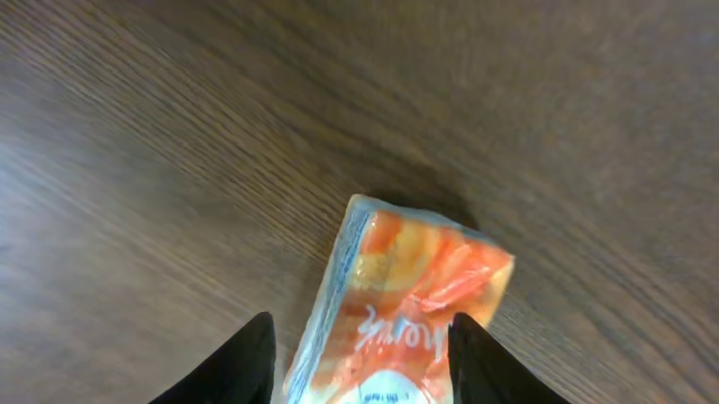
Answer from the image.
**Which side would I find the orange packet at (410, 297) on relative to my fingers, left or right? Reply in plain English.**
Right.

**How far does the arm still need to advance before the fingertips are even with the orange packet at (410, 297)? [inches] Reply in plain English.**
About 0.5 in.

